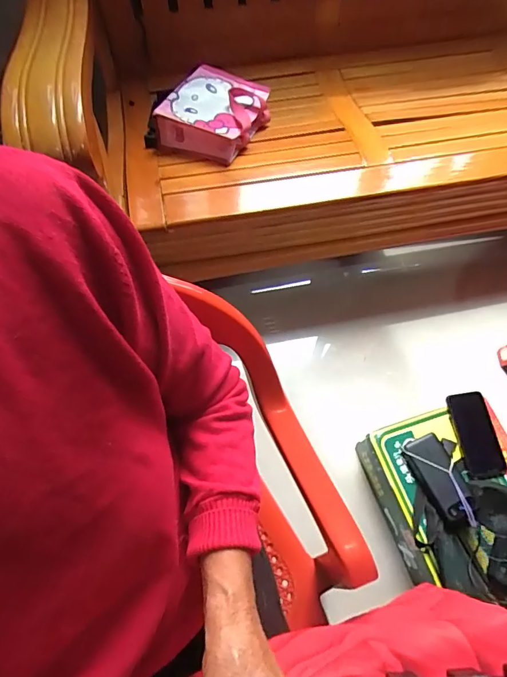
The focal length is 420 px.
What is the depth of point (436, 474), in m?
0.787
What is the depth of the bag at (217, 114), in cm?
93.0
